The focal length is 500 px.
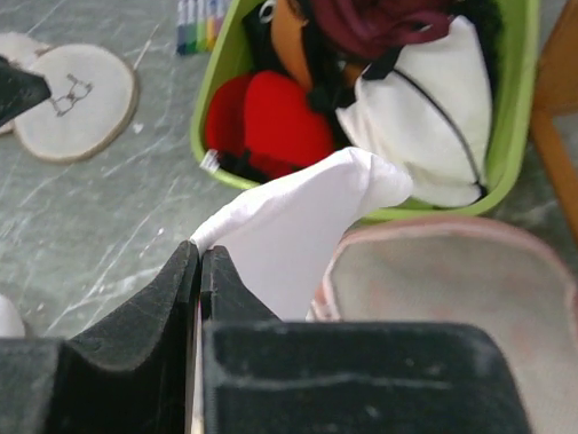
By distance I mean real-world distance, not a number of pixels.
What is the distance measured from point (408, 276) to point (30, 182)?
42.0cm

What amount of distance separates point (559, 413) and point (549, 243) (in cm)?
13.9

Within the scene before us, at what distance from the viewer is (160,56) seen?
1.943 ft

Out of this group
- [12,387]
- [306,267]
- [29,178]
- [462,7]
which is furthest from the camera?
[29,178]

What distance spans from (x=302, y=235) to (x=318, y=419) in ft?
0.460

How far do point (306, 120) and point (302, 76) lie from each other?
0.042 m

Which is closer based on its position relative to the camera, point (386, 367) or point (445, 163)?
point (386, 367)

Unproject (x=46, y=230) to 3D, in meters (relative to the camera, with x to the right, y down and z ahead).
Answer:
(-0.264, 0.016, 0.512)

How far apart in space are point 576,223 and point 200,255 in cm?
39.3

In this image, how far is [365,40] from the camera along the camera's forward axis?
432 mm

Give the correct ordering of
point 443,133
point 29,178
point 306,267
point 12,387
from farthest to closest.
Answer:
point 29,178 > point 443,133 > point 306,267 > point 12,387

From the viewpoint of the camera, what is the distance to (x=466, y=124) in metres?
0.427

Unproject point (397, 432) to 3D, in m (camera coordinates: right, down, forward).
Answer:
(0.006, 0.013, 0.031)

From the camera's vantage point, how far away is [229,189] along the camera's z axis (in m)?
0.509

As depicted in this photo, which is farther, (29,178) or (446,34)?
(29,178)

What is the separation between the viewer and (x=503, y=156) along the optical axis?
41.3cm

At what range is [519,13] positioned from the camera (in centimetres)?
46.9

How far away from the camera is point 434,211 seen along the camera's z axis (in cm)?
43.4

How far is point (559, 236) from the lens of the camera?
45.8 cm

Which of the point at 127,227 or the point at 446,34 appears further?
the point at 127,227

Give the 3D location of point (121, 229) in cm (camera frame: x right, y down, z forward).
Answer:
(-17.5, 1.3, 50.4)

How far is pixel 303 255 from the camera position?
6.78 inches

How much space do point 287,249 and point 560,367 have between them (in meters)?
0.337
